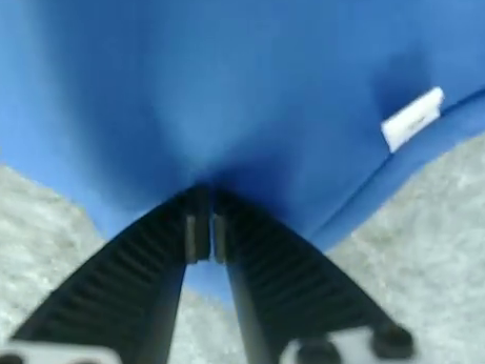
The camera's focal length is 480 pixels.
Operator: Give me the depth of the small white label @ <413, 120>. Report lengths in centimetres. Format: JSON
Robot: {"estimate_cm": 12.3}
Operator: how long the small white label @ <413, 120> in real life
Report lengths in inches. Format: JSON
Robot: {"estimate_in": 0.7}
